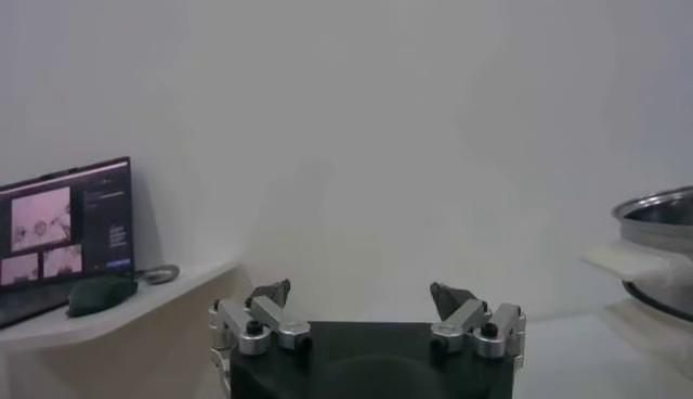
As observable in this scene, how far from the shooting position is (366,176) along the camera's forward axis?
26.83 inches

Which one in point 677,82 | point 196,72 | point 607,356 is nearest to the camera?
point 607,356

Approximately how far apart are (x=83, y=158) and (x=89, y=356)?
45.8cm

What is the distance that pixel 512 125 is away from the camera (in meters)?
0.627

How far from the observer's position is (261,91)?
28.02 inches

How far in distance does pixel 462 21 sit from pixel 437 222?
0.365 metres

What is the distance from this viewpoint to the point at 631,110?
0.591 metres

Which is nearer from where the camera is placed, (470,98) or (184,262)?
(470,98)

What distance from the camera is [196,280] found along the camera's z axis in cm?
58.6

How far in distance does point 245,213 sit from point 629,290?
626 mm

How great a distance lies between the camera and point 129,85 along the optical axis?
768 millimetres

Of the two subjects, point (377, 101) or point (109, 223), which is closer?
point (377, 101)

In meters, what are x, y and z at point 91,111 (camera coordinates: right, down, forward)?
(-0.576, -0.201, 0.790)

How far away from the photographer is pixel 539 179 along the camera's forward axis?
24.56 inches

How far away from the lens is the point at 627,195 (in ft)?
1.962

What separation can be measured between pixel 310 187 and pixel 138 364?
576 mm

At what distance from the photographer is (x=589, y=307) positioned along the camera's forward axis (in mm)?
618

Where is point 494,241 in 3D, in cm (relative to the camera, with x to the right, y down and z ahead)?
(26.5, 7.3, 64.5)

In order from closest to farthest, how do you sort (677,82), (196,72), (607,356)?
(607,356) → (677,82) → (196,72)

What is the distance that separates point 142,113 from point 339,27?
460mm

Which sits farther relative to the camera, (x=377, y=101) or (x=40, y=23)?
(x=40, y=23)

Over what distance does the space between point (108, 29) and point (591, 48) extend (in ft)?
3.146

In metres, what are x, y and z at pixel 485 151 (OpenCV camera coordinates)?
(0.247, -0.089, 0.639)
